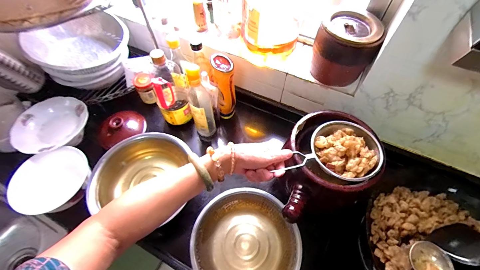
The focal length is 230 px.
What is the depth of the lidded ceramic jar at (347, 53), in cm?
59.4
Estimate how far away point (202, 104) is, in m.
0.59
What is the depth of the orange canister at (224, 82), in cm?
67.4
